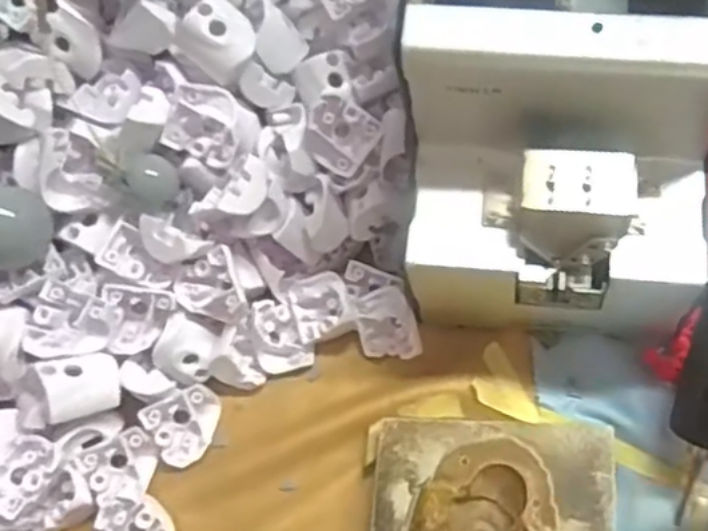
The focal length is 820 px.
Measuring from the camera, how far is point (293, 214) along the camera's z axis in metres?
0.390

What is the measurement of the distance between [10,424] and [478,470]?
0.206m

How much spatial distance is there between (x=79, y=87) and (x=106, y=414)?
0.498 ft

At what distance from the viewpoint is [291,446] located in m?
0.387

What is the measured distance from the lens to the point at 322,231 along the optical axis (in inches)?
15.31

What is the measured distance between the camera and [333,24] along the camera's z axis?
1.277 feet

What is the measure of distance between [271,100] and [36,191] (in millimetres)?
108

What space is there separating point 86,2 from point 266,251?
14.2 centimetres

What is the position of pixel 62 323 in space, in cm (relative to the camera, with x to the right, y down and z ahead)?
(-12.5, 2.6, 38.3)

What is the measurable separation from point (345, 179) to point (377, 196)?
0.017 metres

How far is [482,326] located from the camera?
1.277 ft

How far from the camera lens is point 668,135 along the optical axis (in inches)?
12.65

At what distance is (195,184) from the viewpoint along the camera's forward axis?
15.14 inches

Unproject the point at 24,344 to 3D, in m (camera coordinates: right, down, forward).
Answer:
(-0.137, 0.034, 0.376)

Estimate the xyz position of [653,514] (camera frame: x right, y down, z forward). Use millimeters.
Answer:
(135, 112, 349)

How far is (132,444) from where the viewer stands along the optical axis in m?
0.389

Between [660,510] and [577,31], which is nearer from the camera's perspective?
[577,31]

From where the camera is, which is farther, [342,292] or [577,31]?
[342,292]

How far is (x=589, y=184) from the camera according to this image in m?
0.307

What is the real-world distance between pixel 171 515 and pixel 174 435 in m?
0.035
